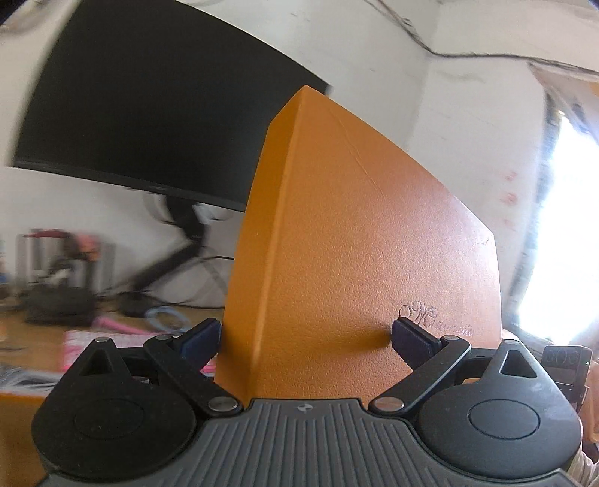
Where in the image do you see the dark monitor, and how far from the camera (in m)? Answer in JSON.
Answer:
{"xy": [150, 105], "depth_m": 0.359}

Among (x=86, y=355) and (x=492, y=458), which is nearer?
(x=492, y=458)

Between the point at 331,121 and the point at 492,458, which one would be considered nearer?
the point at 492,458

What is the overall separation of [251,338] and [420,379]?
0.07 meters

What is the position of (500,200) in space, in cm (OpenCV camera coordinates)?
(72.8, -20.7, 86.2)

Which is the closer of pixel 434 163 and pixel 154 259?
pixel 154 259

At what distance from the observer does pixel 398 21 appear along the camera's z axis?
94.3 centimetres

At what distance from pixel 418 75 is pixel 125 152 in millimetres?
1375

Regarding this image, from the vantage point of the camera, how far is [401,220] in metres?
0.17

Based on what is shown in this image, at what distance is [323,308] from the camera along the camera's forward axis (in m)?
0.12

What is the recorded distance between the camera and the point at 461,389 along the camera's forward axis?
0.06m

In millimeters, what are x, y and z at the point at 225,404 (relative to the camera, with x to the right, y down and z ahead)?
(-21, 38, 62)

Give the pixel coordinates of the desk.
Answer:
(23, 337)

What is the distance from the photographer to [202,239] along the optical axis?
71.9cm

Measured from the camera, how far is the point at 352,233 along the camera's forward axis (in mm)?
140

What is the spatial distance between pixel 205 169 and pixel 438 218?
415 millimetres

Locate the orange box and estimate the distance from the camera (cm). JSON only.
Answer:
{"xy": [359, 255], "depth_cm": 14.1}

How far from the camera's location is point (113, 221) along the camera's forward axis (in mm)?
575

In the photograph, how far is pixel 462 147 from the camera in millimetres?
1006

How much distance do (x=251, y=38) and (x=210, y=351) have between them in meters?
0.56
